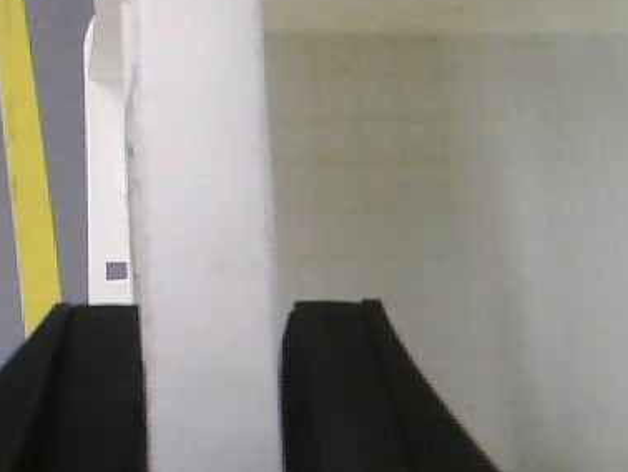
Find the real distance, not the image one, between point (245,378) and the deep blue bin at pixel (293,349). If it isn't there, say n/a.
n/a
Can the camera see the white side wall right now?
Yep
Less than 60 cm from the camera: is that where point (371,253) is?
Yep
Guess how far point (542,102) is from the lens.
Around 35.5 cm
